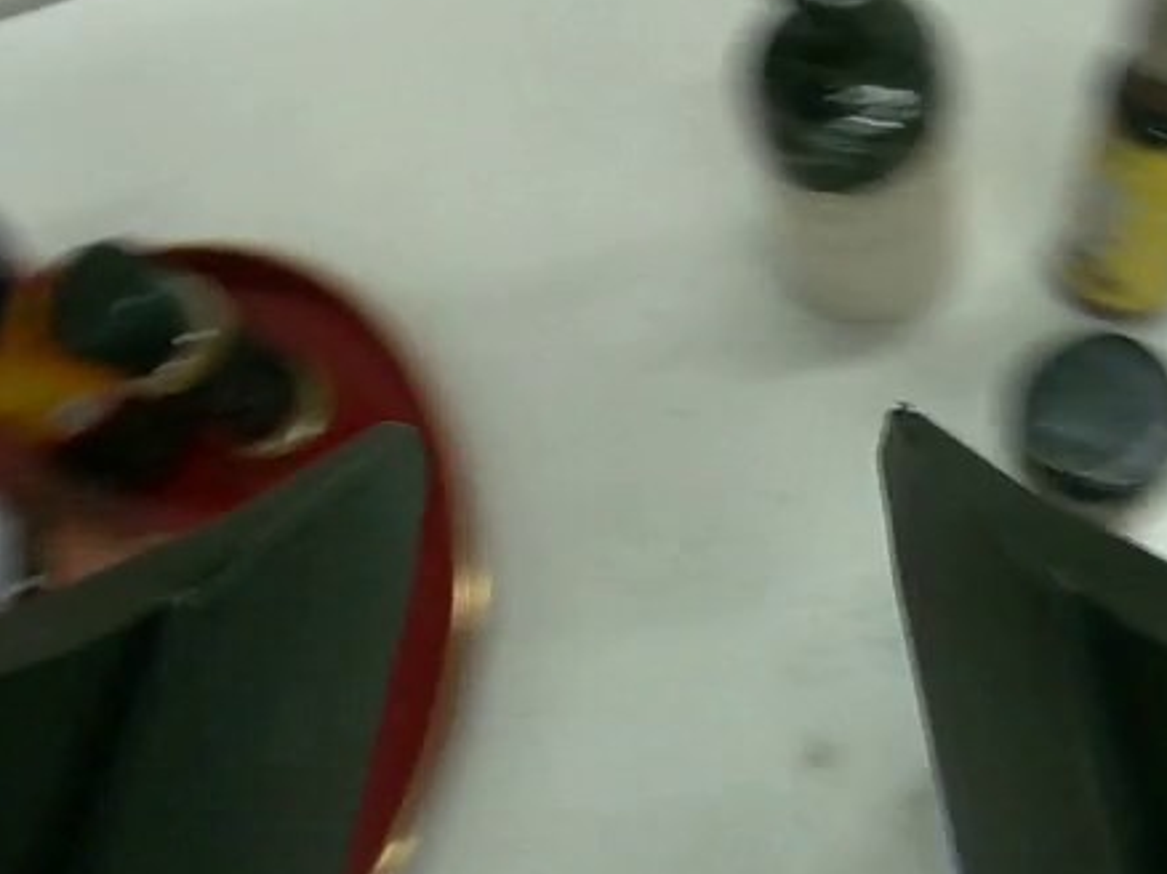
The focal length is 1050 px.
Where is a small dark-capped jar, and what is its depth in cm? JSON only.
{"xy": [1104, 417], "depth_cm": 23.3}
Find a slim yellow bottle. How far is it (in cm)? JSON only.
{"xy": [1152, 115], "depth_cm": 25.8}
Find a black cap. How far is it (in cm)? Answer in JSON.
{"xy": [853, 166], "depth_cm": 28.3}
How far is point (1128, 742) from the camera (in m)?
0.07
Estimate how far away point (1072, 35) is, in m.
0.40
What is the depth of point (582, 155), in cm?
43.2
